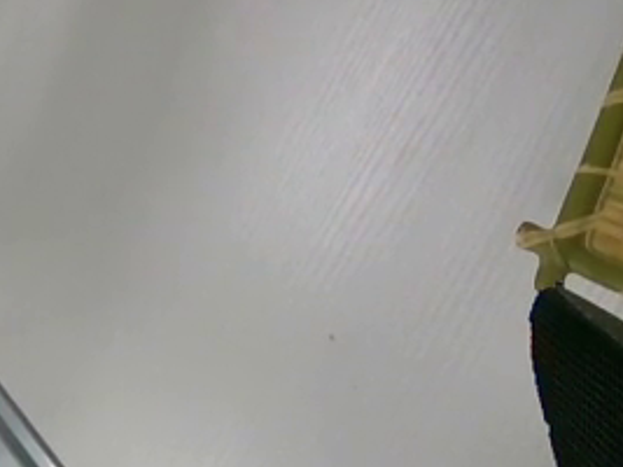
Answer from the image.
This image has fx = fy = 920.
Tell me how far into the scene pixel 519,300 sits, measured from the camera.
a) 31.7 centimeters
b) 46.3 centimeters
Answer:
a)
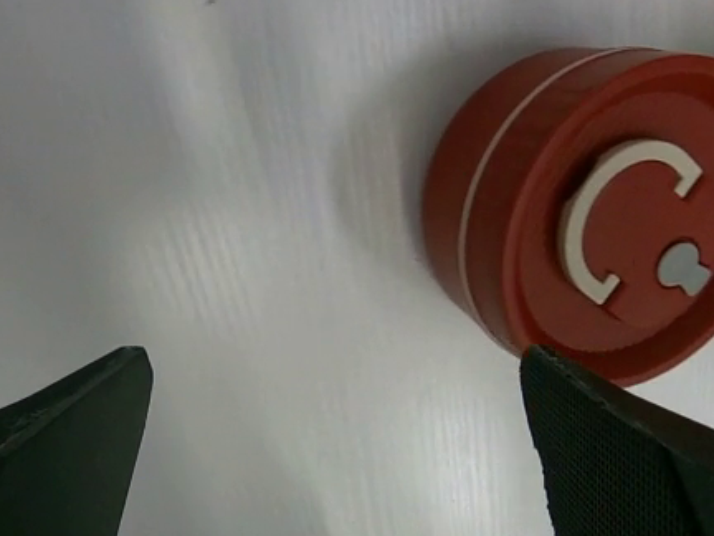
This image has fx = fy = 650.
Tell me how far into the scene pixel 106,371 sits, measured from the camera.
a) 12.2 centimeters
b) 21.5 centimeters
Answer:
a)
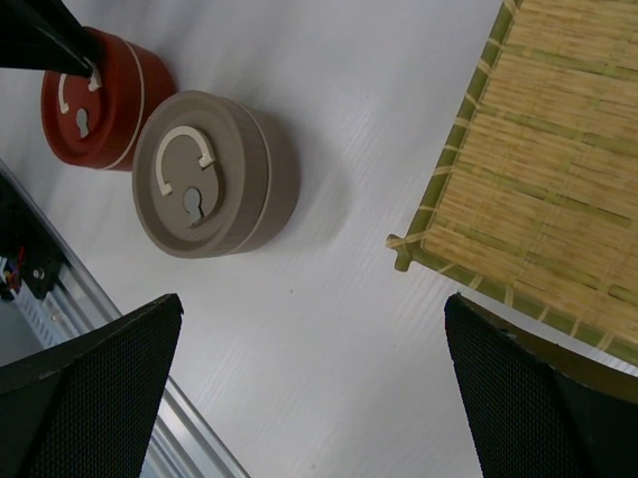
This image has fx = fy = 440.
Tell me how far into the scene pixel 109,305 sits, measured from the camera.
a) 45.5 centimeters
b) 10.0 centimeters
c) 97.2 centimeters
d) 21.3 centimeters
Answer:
a)
